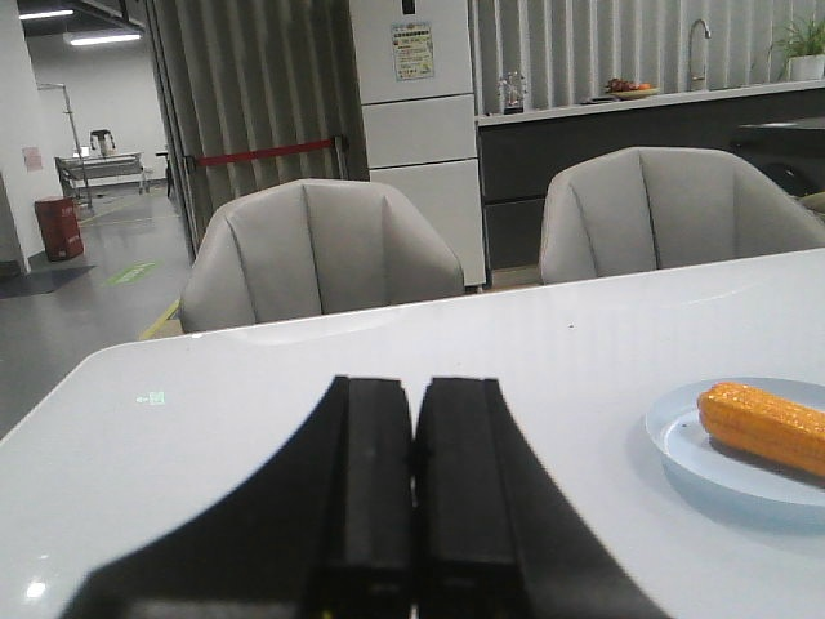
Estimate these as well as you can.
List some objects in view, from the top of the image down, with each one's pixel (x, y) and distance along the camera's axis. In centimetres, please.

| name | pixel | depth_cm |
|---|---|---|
| beige armchair | [633, 209] | 113.3 |
| beige armchair | [302, 248] | 116.6 |
| orange corn cob | [756, 421] | 45.3 |
| white plate | [674, 426] | 52.5 |

